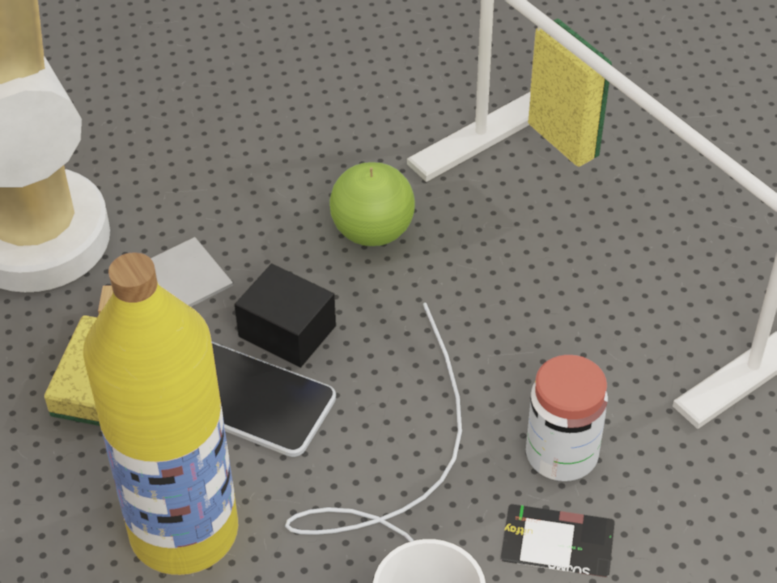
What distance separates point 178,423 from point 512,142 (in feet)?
1.91

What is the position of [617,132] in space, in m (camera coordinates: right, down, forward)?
(0.228, -0.158, 1.548)

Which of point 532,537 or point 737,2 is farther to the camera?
point 737,2

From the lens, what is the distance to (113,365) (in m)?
1.04

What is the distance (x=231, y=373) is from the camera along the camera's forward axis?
134.4cm

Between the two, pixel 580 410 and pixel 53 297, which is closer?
pixel 580 410

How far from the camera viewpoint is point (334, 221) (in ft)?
4.68

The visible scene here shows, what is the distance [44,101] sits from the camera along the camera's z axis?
4.193ft

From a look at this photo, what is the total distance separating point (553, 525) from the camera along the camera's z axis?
1.25m

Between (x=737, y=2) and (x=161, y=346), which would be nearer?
(x=161, y=346)

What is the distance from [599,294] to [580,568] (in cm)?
28.7

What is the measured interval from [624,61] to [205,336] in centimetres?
71.1

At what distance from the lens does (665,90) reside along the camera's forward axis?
158.8 centimetres

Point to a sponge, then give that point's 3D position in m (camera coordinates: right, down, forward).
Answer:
(567, 98), at (0.158, -0.170, 1.375)

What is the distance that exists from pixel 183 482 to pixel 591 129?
502mm

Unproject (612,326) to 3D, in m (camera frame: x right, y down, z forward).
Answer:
(0.199, 0.031, 1.385)

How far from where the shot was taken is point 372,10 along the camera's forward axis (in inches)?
65.99

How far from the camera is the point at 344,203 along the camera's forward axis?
1407mm
